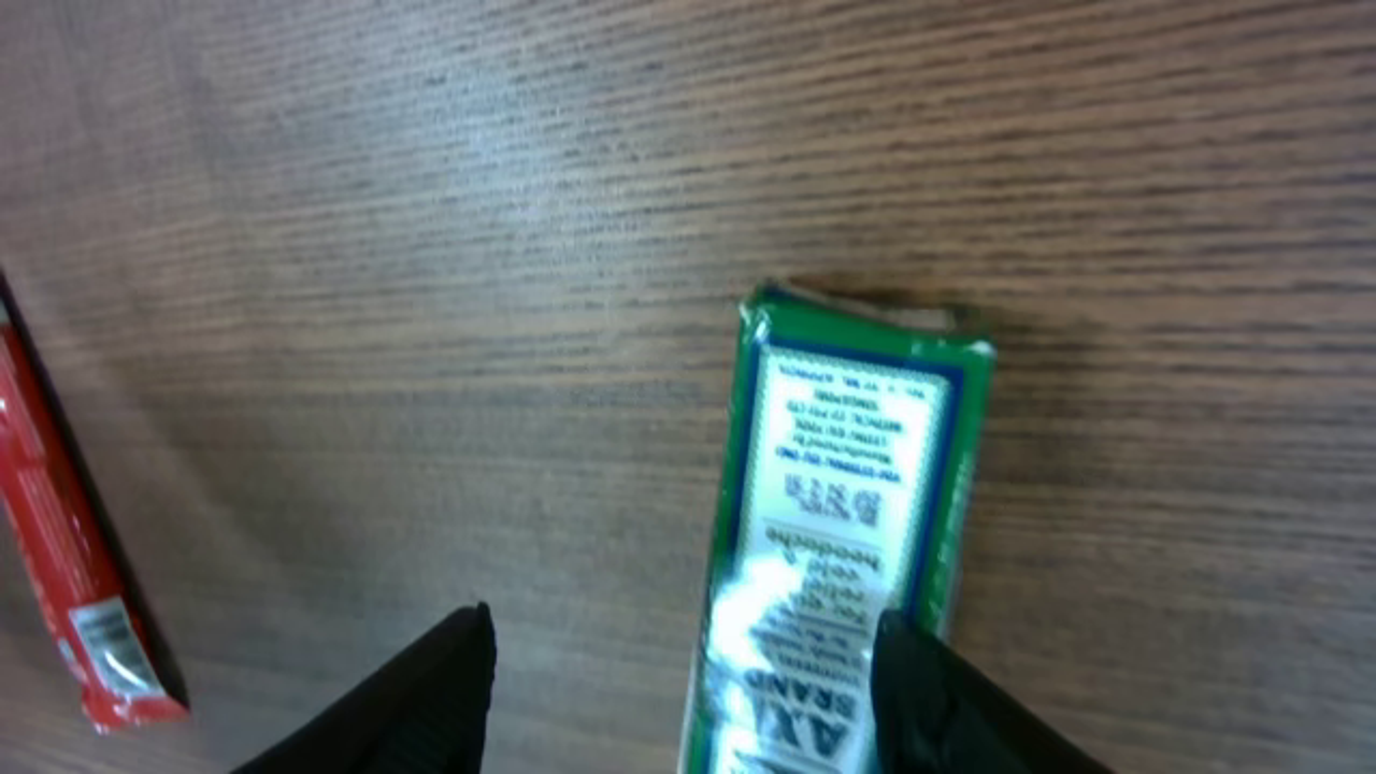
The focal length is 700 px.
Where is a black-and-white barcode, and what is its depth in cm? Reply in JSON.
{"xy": [102, 624], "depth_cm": 20.0}
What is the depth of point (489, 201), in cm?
13.2
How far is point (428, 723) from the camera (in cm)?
7.3
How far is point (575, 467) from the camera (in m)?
0.14
